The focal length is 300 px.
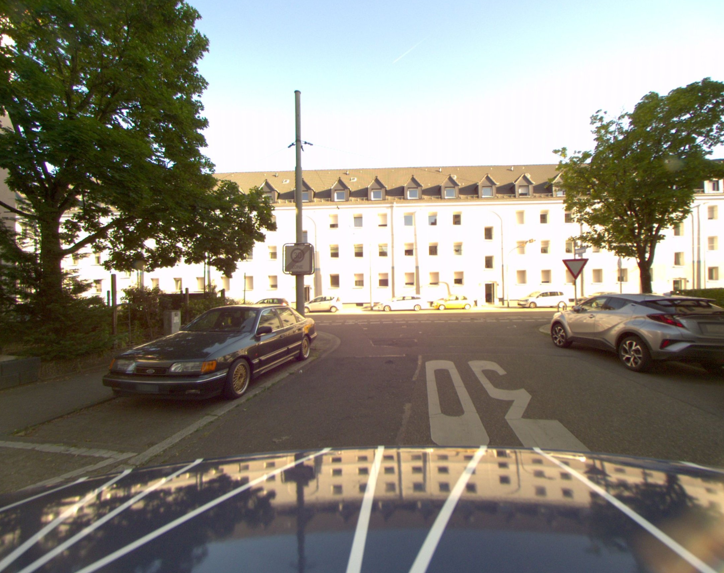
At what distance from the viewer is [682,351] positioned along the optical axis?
4.82m

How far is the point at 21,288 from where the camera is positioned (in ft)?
18.2

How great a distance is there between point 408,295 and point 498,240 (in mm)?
11430

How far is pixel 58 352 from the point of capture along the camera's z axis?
19.0 feet

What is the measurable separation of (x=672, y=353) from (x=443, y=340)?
19.8 ft

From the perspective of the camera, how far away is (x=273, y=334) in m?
6.15

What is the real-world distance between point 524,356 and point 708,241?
126 feet

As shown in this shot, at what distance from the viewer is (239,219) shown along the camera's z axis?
968 cm

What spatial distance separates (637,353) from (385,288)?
25832 millimetres

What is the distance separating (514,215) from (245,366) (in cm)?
3191

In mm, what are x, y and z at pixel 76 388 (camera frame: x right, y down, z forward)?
(-5182, 1860, 5854)

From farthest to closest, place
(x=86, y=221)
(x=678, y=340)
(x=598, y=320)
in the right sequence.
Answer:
(x=86, y=221) > (x=598, y=320) > (x=678, y=340)

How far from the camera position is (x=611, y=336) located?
6110 mm

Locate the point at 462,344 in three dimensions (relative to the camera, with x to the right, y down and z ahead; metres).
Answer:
(3.23, 1.84, 9.41)

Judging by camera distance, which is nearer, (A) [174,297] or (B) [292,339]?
(B) [292,339]

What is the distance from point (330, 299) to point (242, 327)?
23.2 m

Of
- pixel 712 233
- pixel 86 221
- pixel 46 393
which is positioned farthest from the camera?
pixel 712 233

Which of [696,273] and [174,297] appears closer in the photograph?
[174,297]

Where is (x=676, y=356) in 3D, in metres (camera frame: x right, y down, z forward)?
(5.45, 1.21, 4.85)

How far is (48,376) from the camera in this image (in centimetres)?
585

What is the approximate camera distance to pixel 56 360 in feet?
19.4

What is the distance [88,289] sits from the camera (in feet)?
20.0

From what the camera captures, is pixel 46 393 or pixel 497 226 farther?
pixel 497 226
